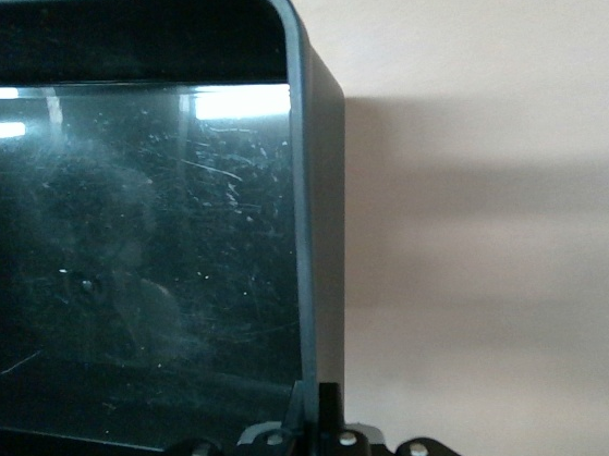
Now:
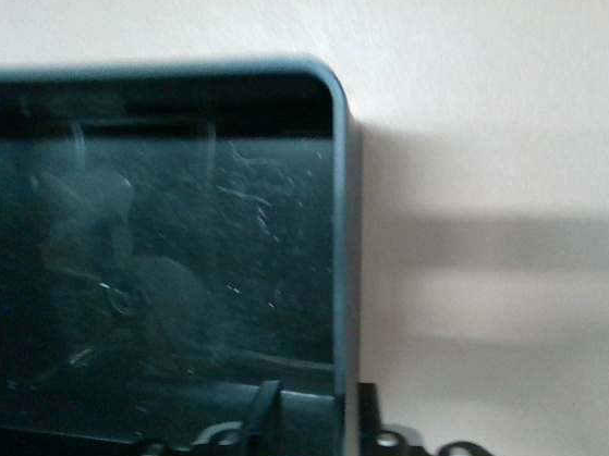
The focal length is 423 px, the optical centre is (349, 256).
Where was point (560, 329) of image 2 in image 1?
[354, 332]
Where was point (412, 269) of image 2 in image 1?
hidden
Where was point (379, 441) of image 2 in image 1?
on the gripper
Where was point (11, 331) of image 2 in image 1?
out of view
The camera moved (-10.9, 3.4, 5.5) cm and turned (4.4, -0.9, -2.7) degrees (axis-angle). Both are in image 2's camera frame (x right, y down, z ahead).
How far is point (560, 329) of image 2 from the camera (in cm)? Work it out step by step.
In image 1: (354, 332)
Lens distortion: small
Without the rotation = (354, 332) rotated by (-4.4, 0.9, 2.7) degrees = (356, 366)
Parallax in x = 356 − 560 = -204 px
Pixels from centre = 356 − 349 = 7 px
Depth = (focal length × move right − pixels from centre × move ahead) / parallax = (423 × (-10.9) − 7 × 5.5) / (-204) = (-4610.7 − 38.5) / (-204) = -4649.2 / (-204) = 22.8 cm
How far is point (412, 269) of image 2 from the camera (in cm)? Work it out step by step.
In image 1: hidden, so can't triangulate
Estimated depth ≈ 23.2 cm
